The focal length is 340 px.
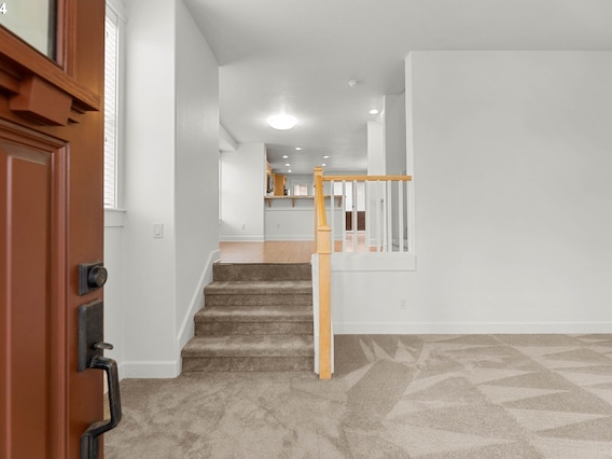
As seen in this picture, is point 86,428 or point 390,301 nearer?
point 86,428

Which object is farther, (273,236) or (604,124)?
(273,236)

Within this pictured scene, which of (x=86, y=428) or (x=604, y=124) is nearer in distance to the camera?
(x=86, y=428)

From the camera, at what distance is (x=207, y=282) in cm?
324

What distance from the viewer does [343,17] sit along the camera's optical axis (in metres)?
2.99

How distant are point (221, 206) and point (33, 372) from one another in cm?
739

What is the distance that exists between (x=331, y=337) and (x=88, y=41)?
227cm

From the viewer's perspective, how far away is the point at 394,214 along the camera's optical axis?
16.2 feet

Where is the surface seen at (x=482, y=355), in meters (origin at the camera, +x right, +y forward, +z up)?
(1.52, 2.91, -1.08)

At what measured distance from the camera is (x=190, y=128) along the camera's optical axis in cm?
288

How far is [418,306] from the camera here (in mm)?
3525

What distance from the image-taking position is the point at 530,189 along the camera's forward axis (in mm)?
3536

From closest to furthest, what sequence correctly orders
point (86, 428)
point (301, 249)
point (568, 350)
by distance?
point (86, 428)
point (568, 350)
point (301, 249)

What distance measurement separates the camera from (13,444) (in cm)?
44

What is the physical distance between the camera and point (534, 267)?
3529mm

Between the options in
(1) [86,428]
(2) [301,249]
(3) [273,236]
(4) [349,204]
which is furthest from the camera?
(4) [349,204]

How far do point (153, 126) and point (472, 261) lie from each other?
3250mm

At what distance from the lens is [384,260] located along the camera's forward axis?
11.5 feet

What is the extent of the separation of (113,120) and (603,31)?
443 centimetres

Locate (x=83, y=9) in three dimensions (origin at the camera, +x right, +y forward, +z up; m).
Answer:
(-0.38, 0.58, 0.38)

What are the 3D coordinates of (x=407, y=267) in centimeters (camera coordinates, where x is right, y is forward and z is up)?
(106, 351, -40)

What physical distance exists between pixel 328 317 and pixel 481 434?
3.65ft

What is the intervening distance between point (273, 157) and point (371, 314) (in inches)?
262
